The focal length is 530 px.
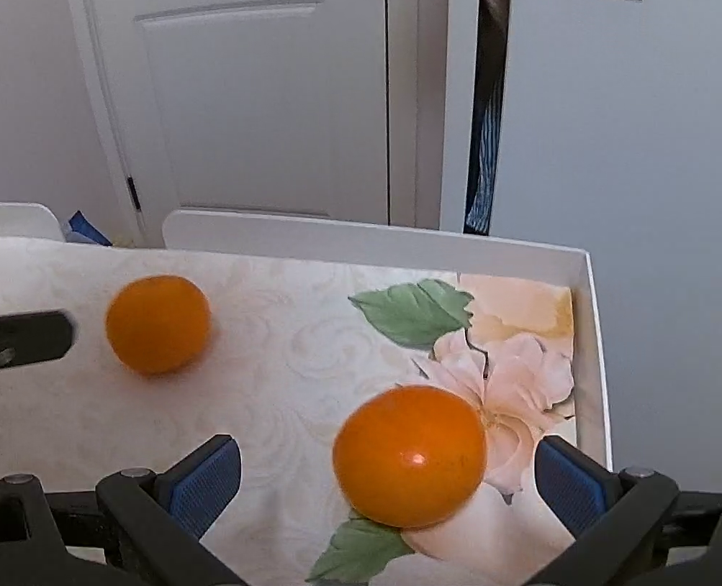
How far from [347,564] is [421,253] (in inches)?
7.20

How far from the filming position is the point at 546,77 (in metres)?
0.30

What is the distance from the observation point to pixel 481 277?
314 millimetres

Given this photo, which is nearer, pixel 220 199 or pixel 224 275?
pixel 224 275

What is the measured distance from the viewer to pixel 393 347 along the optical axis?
0.29m

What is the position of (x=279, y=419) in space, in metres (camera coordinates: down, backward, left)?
(0.062, -0.257, 0.040)

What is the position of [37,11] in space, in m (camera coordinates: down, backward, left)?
(-0.696, -1.007, 0.797)

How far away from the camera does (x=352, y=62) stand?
110.7cm

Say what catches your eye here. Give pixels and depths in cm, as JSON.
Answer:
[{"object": "glossier orange", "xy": [409, 453], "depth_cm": 18.7}]

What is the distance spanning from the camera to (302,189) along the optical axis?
53.74 inches

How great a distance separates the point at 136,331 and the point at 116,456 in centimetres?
6.4

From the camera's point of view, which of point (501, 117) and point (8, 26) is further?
point (8, 26)

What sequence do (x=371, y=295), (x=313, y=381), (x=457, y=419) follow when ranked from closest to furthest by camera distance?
(x=457, y=419) → (x=313, y=381) → (x=371, y=295)

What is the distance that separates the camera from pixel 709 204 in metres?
0.32

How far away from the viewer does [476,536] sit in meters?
0.20

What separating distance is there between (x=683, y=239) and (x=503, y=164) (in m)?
0.15

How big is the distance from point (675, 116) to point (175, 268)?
34.7cm

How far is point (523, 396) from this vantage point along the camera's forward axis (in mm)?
259
